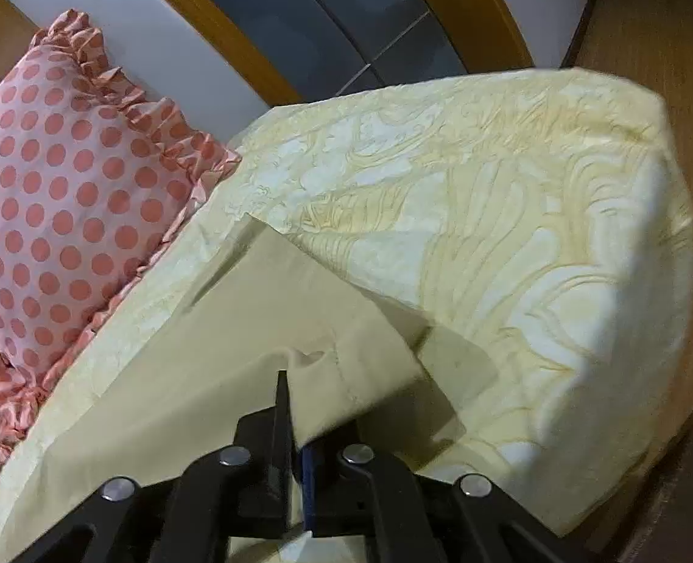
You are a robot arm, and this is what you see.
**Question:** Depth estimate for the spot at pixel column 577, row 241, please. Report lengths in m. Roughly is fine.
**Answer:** 0.10

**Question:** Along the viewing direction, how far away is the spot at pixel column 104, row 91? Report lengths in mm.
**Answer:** 368

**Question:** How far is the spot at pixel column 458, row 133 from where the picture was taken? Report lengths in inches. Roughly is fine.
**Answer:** 7

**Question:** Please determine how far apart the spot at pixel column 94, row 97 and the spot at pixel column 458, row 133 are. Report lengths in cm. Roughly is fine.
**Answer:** 42

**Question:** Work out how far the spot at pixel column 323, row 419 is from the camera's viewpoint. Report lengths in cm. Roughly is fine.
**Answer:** 9

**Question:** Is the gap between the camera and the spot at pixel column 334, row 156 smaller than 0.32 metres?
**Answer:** Yes.

